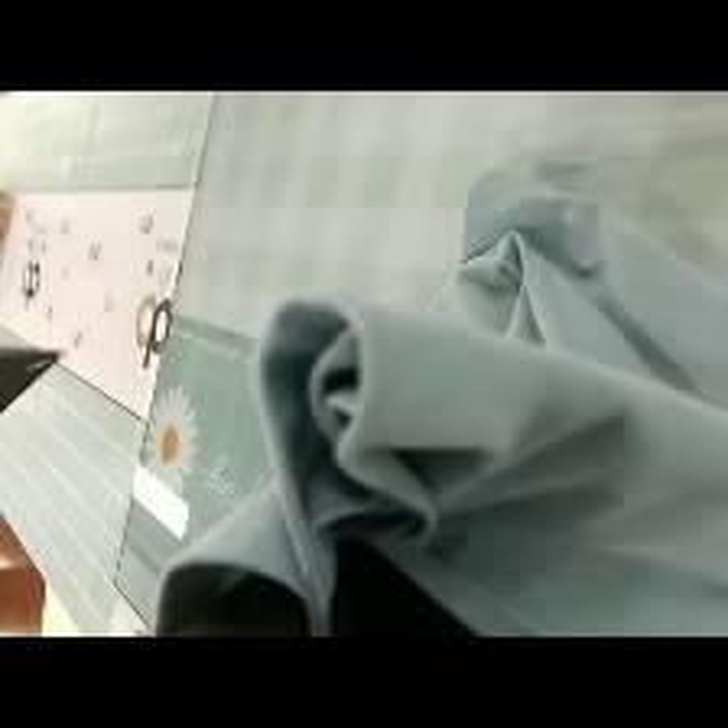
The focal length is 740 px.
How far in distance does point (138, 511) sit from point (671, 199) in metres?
0.66

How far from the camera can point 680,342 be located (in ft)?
1.12

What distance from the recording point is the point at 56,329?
3.928 ft

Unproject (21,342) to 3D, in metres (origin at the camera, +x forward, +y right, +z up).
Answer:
(1.374, -0.544, 0.114)

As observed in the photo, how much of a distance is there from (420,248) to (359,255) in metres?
0.07

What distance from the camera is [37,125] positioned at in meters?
1.44

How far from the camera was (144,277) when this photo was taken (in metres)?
0.91

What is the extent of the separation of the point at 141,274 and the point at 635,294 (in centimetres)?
67.8

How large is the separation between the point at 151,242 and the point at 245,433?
0.35 meters

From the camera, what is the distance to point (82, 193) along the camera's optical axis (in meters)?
1.16

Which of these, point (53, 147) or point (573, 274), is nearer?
point (573, 274)

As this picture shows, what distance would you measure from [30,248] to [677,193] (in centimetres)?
126.5

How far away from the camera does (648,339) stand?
355mm

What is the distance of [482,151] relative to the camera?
1.529 feet

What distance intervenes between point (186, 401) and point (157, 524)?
0.14 metres

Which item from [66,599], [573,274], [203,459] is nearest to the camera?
[573,274]

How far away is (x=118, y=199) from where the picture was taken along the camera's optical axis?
101.9 centimetres

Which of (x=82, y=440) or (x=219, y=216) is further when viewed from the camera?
(x=82, y=440)

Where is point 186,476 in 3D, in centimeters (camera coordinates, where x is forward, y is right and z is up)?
(76.0, -13.2, -7.3)

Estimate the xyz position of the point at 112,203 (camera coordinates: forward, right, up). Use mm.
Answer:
(1038, -284, 281)

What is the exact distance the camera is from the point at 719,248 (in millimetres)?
339

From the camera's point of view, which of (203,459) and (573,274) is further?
(203,459)

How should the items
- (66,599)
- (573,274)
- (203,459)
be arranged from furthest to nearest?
1. (66,599)
2. (203,459)
3. (573,274)
